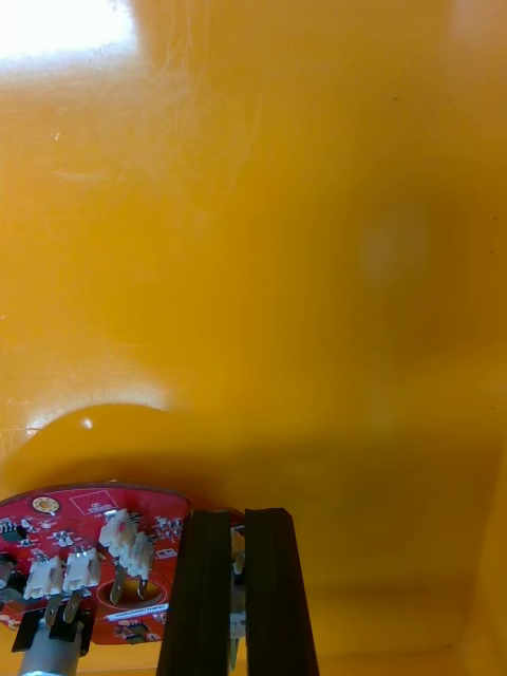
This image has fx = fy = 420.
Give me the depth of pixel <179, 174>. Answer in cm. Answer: Maybe 8.5 cm.
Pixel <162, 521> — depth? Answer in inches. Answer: It's roughly 4.1 in from the lens.
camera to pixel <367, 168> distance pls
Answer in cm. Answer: Roughly 8.5 cm from the viewpoint.
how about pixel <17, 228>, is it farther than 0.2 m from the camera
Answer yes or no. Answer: no
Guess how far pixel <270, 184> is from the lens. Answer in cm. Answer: It's roughly 8.6 cm from the lens.
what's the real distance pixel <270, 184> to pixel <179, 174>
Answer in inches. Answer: Estimated: 0.8 in.
